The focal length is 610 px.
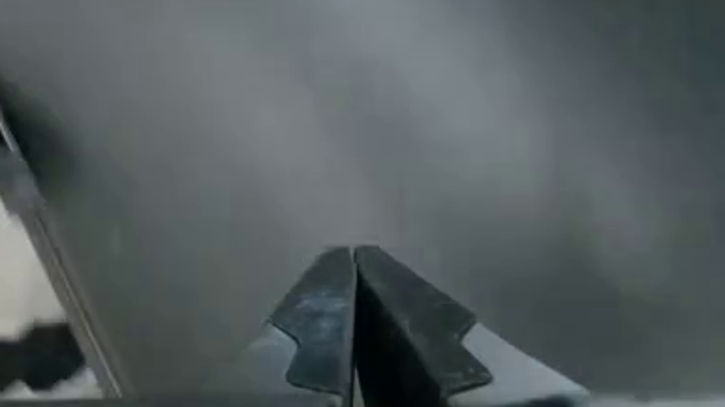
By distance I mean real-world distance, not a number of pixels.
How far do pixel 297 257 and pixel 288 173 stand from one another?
37 mm

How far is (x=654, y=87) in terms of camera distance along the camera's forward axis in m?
0.224

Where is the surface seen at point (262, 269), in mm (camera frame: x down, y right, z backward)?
(28, -44, -265)

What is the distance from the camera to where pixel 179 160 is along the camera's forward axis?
279 mm

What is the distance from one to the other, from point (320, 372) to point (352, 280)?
0.027 meters

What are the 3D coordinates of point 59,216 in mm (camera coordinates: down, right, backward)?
(7, -155, -298)

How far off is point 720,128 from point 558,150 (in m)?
0.051

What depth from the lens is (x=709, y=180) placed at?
8.62 inches

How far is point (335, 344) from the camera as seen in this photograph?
7.0 centimetres

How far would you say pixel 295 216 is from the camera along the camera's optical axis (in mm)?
261

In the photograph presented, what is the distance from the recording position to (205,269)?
27.3 centimetres

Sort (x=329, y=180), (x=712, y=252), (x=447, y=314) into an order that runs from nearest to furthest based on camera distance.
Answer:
(x=447, y=314)
(x=712, y=252)
(x=329, y=180)

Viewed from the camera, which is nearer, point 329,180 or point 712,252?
point 712,252

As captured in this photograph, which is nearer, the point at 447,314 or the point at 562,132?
the point at 447,314

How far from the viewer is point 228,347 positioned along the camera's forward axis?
268 mm

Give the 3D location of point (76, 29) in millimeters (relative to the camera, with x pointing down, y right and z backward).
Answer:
(-91, -150, -300)

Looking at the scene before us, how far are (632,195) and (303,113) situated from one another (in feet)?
0.428

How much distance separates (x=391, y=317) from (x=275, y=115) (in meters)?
0.200

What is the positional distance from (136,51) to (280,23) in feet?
0.258

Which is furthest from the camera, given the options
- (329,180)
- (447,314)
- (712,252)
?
(329,180)

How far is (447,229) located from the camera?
243 millimetres

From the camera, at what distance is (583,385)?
22.8 centimetres
